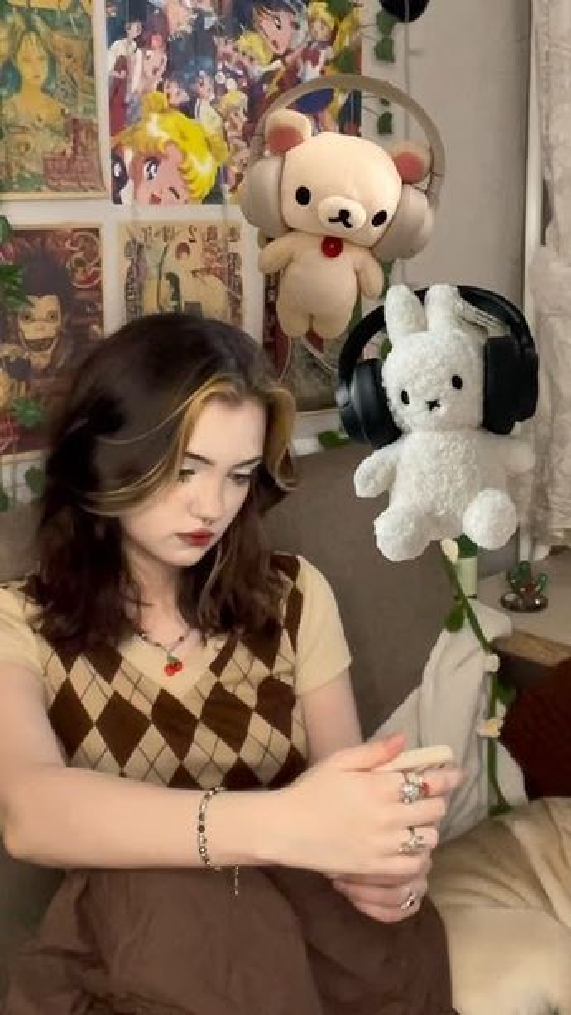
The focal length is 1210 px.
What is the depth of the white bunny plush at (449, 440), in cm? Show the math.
Opposite edges: (449, 284), (401, 562)
True span ≈ 23.4 cm
Span in the image = sqrt((449 - 401)^2 + (562 - 284)^2) = 282 px
Depth = focal length * true span / span in the image = 1210 * 23.4 / 282 = 100.4 cm
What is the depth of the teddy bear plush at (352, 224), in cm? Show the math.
Opposite edges: (290, 108), (290, 339)
True span ≈ 24.5 cm
Span in the image = 339 - 108 = 231 px
Depth = focal length * true span / span in the image = 1210 * 24.5 / 231 = 128.3 cm
